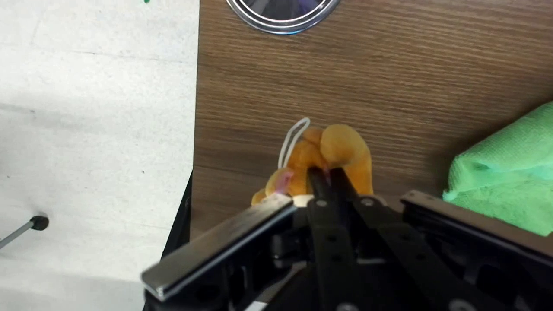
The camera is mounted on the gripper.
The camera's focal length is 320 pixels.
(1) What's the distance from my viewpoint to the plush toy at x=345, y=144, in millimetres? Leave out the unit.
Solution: 166
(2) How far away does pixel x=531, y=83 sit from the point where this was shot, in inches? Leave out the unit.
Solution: 9.4
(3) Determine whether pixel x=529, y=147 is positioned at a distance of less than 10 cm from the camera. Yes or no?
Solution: no
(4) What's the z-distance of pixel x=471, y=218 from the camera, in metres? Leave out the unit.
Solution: 0.111
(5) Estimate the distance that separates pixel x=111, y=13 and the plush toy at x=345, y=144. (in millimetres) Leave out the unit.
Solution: 1034
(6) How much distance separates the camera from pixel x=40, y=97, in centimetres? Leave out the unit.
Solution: 107.0
